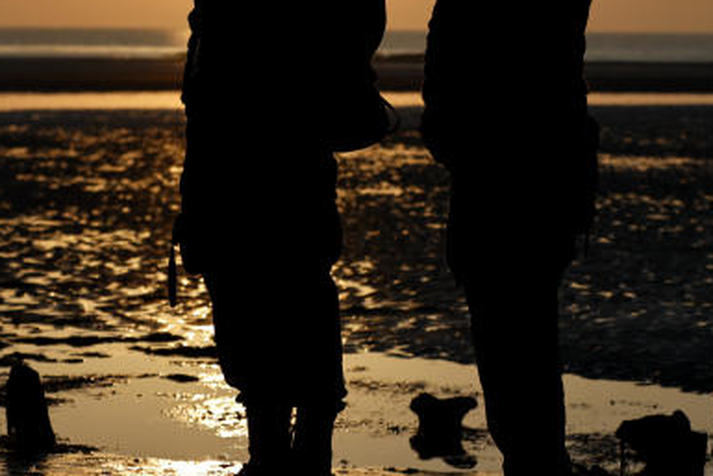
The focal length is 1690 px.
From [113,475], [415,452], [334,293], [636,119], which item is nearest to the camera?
[334,293]

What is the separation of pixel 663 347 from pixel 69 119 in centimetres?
2952

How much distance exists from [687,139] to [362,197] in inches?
544

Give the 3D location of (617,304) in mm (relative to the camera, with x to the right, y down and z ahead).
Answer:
(1935, 492, 12583)

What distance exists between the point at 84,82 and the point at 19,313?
50.0m

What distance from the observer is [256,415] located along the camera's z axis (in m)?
5.56

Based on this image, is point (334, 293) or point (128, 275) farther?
point (128, 275)

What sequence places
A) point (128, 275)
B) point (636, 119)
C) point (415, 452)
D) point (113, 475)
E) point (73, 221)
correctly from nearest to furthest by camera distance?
point (113, 475)
point (415, 452)
point (128, 275)
point (73, 221)
point (636, 119)

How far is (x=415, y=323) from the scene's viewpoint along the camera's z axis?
11.7 m

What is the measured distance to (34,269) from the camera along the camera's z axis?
14.2 m

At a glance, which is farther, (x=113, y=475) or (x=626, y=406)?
(x=626, y=406)

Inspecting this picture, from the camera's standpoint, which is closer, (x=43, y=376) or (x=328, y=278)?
(x=328, y=278)

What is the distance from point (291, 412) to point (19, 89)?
167 feet

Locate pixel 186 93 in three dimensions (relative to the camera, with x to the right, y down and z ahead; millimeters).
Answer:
(-549, -465, 5401)

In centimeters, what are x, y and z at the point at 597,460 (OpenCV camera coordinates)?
(110, 102, 780)

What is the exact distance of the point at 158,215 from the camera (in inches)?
743

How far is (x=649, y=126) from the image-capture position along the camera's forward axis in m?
37.0

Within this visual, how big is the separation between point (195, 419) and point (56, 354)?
209cm

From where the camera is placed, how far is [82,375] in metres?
9.70

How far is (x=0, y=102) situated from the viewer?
46.4 m

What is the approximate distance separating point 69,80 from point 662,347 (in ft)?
177

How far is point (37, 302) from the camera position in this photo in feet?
40.8

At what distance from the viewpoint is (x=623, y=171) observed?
2504cm
